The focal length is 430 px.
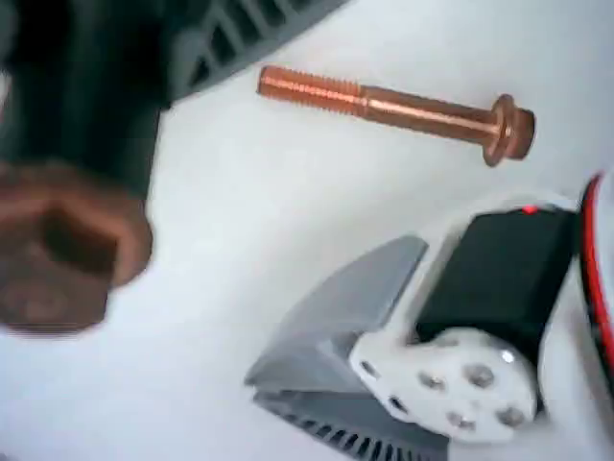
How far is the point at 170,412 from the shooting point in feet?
0.750

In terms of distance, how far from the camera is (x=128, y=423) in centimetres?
22.3

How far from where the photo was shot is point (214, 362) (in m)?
0.250

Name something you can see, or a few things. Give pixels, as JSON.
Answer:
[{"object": "sleeve", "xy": [67, 250]}, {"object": "copper bolt", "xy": [392, 106]}]

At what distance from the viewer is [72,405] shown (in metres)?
0.226
